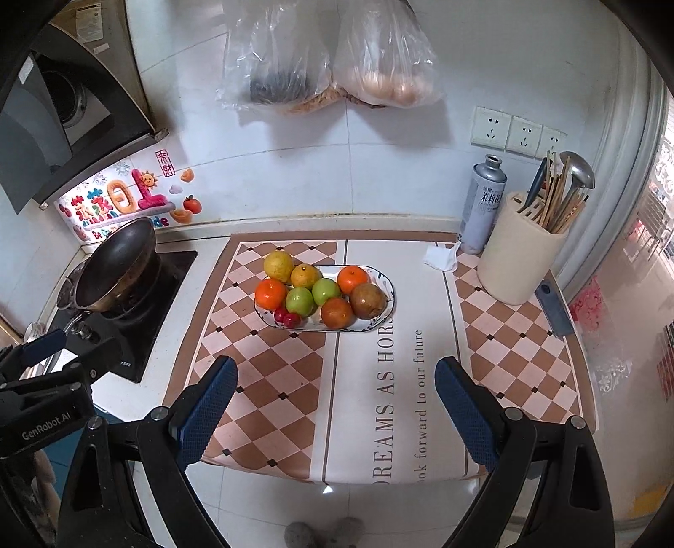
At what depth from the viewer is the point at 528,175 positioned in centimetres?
44.9

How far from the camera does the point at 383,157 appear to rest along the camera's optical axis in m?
0.497

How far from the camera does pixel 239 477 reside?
87.0 centimetres

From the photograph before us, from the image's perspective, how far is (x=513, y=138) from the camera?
0.393 metres

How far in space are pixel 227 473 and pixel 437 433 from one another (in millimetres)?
1048

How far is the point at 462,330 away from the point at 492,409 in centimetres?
42.2

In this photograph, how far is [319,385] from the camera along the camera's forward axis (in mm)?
412

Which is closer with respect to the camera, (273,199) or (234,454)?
(234,454)

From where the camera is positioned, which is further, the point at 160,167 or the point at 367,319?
the point at 160,167

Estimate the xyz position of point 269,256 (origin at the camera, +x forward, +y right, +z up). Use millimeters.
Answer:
(503, -131, 59)

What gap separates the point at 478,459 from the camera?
0.218ft

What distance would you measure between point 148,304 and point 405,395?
62.4 centimetres

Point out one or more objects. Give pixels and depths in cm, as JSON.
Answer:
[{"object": "brown fruit", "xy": [367, 301], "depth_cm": 43.7}, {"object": "full utensil holder", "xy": [517, 269], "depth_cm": 40.3}, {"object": "orange", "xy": [270, 293], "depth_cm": 47.3}, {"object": "yellow citrus", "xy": [278, 263], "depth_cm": 49.4}]

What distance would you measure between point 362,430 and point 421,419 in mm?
94

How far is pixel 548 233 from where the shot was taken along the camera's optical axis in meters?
0.322

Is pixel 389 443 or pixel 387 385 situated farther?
pixel 387 385

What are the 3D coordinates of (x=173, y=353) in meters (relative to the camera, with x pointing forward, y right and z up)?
(0.463, -0.345, -0.144)

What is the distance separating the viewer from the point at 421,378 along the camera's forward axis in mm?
401
